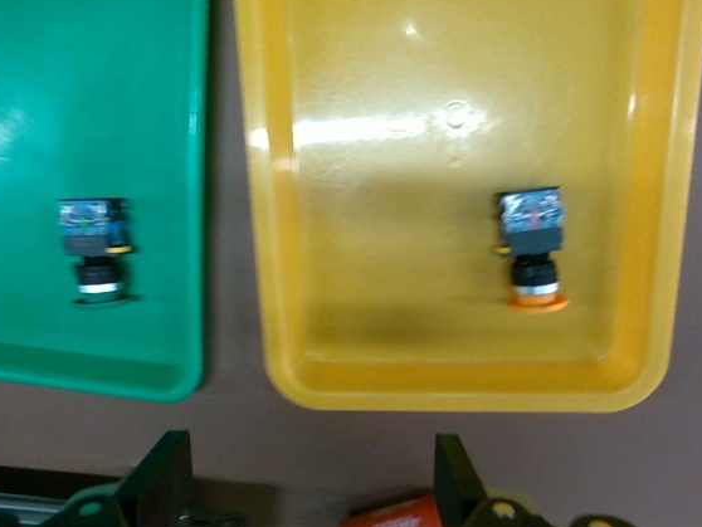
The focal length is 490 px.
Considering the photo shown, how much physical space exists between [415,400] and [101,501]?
250mm

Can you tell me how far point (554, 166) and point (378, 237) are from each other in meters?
0.124

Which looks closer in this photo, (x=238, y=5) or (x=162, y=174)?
(x=238, y=5)

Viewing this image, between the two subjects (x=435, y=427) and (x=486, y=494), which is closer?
(x=486, y=494)

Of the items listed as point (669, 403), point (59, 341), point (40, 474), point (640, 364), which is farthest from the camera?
point (40, 474)

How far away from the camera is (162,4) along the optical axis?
32.2 centimetres

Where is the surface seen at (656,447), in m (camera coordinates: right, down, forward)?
(0.222, 0.134, 0.348)

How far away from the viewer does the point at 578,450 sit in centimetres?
35.6

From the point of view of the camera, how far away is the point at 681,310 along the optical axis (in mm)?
327

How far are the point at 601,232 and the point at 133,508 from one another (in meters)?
0.313

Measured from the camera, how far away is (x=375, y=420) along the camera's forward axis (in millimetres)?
368

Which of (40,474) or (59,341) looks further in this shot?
(40,474)

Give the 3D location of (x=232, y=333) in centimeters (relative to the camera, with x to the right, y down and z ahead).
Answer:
(-9.0, 5.3, 36.6)

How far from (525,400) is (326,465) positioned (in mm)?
162

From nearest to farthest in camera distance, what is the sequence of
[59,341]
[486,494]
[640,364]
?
[486,494]
[640,364]
[59,341]

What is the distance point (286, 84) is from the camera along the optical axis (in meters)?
0.319

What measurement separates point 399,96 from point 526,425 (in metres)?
0.252

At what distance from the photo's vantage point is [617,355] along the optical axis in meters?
0.332

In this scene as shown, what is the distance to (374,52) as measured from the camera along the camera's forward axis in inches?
12.34

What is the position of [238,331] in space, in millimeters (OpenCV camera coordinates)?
(-85, 51, 365)

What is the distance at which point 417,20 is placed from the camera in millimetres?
307

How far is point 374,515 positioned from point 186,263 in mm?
239

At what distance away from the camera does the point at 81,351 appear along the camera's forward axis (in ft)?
1.252
